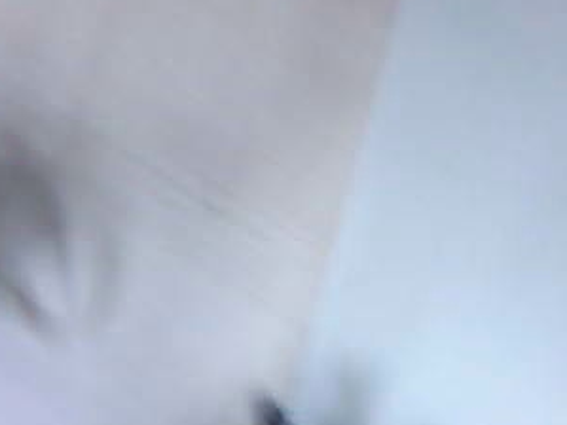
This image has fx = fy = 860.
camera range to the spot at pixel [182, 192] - 15.7cm
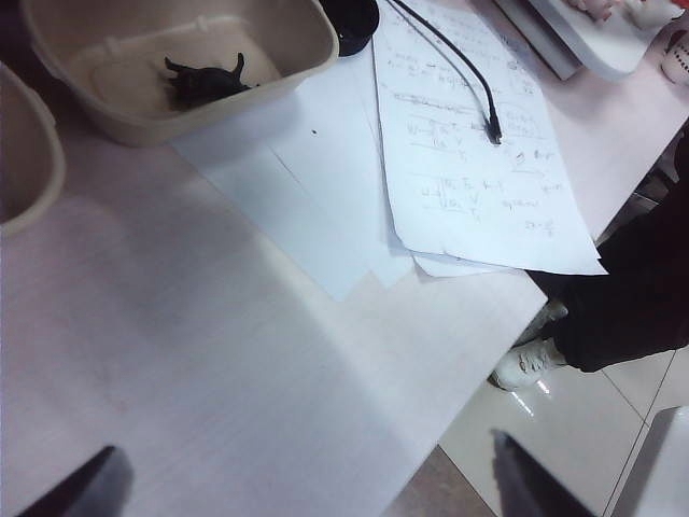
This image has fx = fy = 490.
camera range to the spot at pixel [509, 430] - 121.3cm
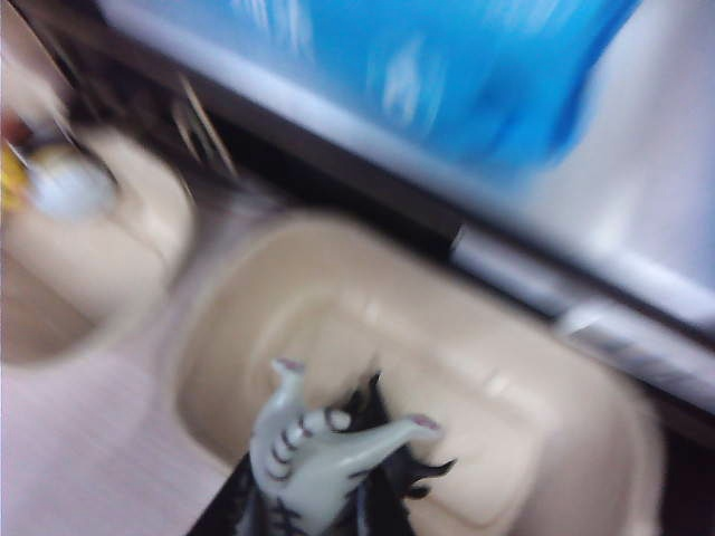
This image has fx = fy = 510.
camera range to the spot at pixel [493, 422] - 23.9cm
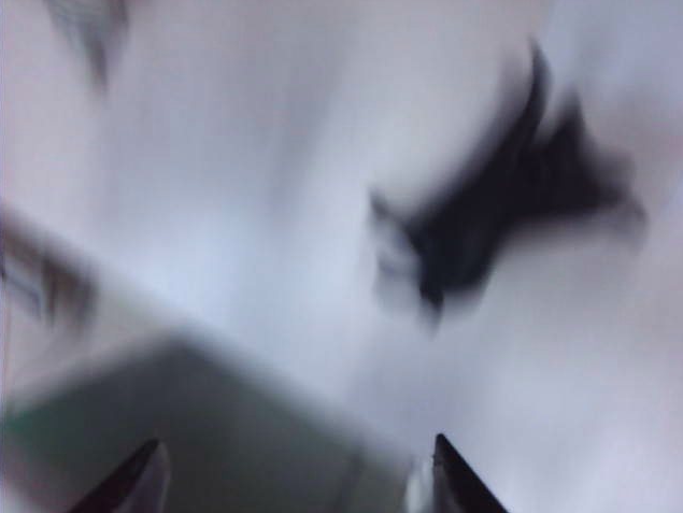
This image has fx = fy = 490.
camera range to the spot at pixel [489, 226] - 12.6cm
